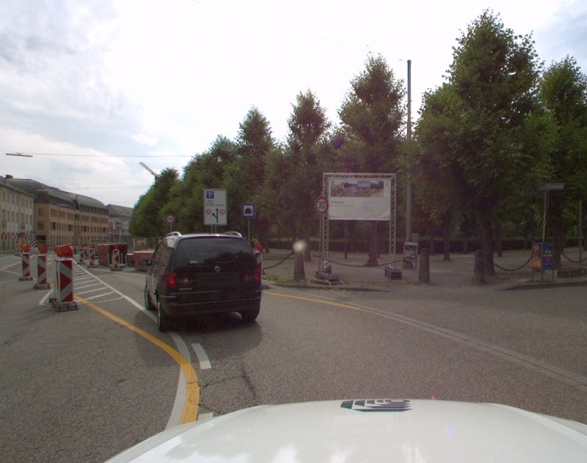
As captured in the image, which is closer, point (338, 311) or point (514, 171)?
point (338, 311)

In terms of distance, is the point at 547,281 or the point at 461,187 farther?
the point at 461,187

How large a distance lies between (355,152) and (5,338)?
1469cm

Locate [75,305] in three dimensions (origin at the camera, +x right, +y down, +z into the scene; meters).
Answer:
(-5.08, 1.77, 11.37)

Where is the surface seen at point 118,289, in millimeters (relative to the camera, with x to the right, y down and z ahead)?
(-5788, 1975, 15959)

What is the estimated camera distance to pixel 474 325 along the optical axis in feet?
22.6

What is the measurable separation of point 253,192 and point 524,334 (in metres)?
26.8

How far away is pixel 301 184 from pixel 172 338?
18823 millimetres

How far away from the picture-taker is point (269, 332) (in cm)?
736

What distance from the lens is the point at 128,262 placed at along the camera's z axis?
29.8 m

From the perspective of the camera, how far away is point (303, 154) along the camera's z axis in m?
25.7

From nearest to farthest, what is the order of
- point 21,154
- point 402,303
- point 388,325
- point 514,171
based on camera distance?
point 388,325 → point 402,303 → point 514,171 → point 21,154

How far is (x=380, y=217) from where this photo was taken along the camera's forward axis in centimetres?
1564

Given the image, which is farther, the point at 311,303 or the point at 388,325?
the point at 311,303

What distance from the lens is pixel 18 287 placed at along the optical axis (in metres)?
17.7

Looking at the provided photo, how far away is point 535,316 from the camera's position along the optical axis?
24.5ft

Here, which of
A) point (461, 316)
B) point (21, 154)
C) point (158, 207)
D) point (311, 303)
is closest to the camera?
point (461, 316)

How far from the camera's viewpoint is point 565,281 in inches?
504

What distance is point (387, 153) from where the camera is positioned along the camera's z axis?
66.9 feet

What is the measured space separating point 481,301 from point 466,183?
6.32 m

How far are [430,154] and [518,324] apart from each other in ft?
28.2

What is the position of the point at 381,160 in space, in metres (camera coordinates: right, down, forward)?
(4.50, -3.48, 20.61)

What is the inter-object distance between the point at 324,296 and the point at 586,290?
25.0ft
